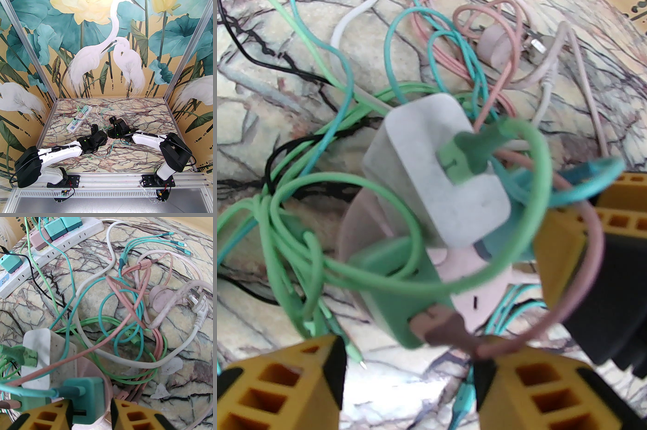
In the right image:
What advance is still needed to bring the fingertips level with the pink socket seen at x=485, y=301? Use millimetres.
Close to 54 mm.

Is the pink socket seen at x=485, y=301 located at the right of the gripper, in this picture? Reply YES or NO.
YES

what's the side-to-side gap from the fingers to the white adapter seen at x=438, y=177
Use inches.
Roughly 0.6 in to the right.

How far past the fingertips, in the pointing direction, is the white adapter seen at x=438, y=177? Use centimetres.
Roughly 3.5 cm.

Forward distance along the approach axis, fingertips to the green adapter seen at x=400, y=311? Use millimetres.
I'd say 10 mm.

